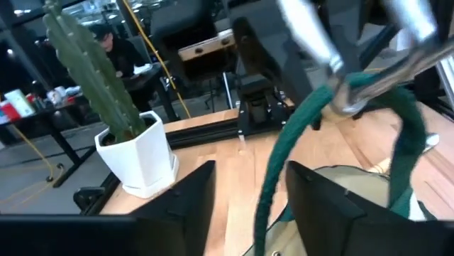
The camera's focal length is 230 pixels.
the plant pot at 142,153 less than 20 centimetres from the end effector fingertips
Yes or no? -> no
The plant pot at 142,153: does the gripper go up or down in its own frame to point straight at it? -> down
